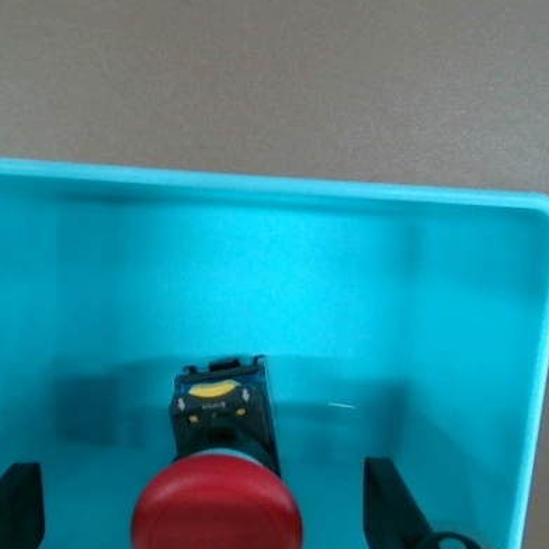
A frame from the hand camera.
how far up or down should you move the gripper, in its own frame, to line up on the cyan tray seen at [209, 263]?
6.1 cm up.

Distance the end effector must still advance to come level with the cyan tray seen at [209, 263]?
Approximately 2.8 cm.

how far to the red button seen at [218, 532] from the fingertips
Approximately 4.9 cm.

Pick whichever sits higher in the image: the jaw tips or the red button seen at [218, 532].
The jaw tips.

